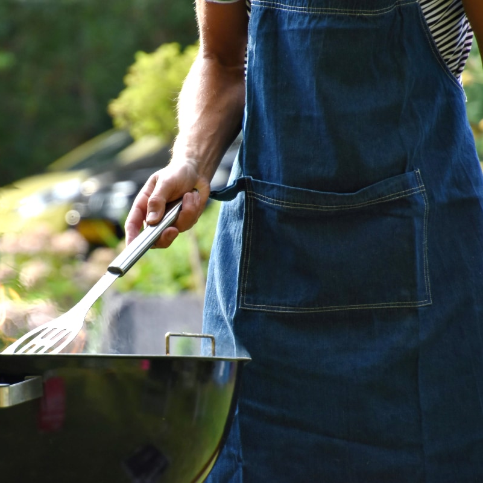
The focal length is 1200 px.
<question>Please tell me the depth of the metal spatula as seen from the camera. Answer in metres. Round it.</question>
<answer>~1.6 m</answer>
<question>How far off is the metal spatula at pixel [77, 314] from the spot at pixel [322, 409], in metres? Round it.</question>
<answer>~0.4 m</answer>
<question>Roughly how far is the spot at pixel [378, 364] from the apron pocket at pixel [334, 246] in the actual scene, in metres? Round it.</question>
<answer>~0.2 m</answer>
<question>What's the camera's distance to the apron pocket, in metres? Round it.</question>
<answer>~1.7 m</answer>
